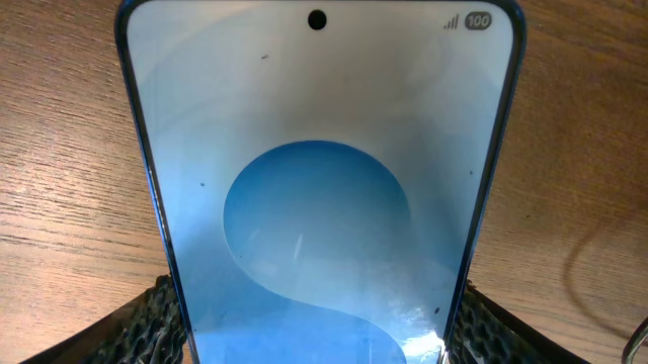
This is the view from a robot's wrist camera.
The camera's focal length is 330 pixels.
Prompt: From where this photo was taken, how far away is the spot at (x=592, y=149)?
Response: 15.7 centimeters.

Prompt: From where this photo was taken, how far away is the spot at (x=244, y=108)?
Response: 6.6 centimeters.

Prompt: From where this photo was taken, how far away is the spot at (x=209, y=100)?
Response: 6.5 centimeters.

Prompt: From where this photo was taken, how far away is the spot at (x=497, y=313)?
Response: 7.3 centimeters.

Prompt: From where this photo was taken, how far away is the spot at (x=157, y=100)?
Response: 6.6 centimeters.

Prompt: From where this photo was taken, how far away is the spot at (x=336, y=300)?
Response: 8.6 centimeters.

